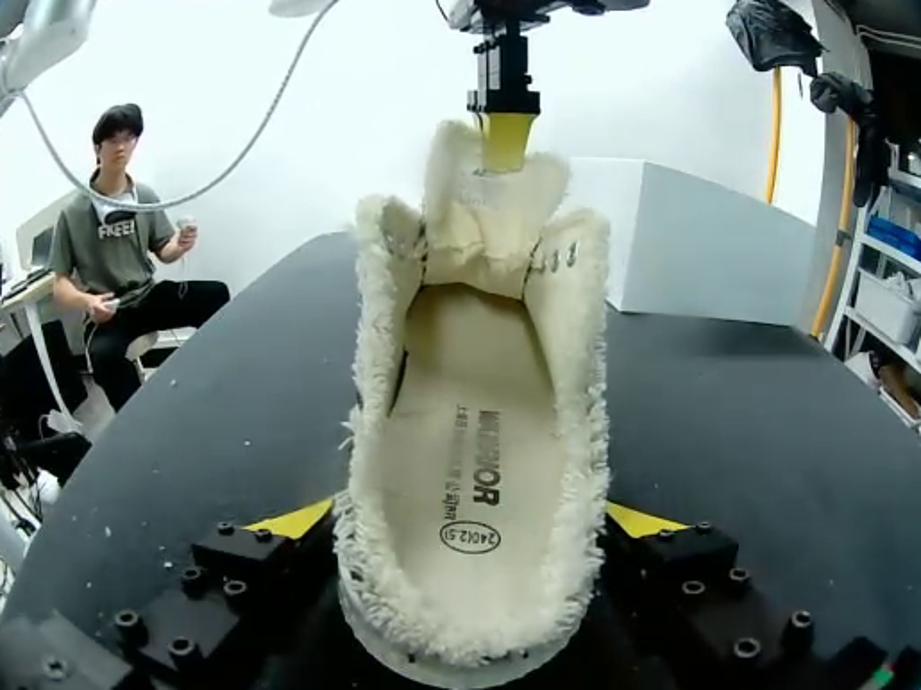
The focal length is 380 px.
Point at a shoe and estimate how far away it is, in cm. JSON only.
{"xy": [473, 504], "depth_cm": 11.0}
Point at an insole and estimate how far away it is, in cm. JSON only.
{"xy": [473, 467], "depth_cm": 12.3}
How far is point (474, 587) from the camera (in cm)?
8.4
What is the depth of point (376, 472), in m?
0.087
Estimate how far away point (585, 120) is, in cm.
117.7
